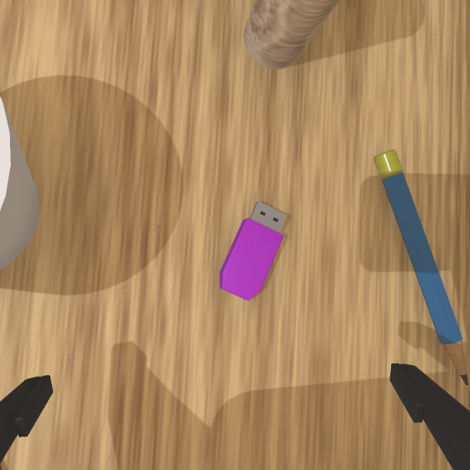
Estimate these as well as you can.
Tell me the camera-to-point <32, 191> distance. Approx. 14.0 cm.
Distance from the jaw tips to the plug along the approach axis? Approx. 5.7 cm.
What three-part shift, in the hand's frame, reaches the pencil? 8.9 cm right / 1.0 cm up / 6.9 cm forward.
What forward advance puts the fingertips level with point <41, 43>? Approx. 8.3 cm.
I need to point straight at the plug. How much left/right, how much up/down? 1.2 cm right / 1.8 cm up.
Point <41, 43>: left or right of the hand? Left.
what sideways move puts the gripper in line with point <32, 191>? 6.3 cm left.
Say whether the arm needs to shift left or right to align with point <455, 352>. Right.
